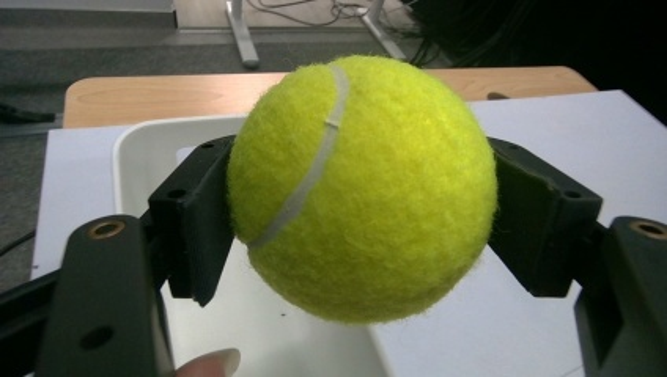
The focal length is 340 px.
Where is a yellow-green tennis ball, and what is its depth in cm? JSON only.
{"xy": [362, 173], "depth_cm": 5.6}
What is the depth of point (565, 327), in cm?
27.8
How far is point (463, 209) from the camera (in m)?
0.061
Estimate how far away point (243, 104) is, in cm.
38.8
